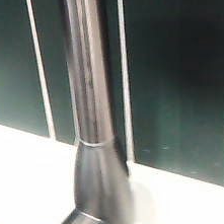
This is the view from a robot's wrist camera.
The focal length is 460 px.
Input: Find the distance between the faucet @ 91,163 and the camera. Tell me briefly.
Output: Approximately 11.5 inches.
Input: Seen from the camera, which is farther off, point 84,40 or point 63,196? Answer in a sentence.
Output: Point 63,196 is more distant.
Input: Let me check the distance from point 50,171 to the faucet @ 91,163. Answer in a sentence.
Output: I'd say 5.7 inches.
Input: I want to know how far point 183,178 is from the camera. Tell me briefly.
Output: Somewhere near 15.1 inches.
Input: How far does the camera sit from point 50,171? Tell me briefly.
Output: Approximately 16.9 inches.
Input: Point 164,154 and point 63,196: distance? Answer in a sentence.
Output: The distance is about 4.4 inches.
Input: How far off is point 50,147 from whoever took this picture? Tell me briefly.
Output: About 16.9 inches from the camera.
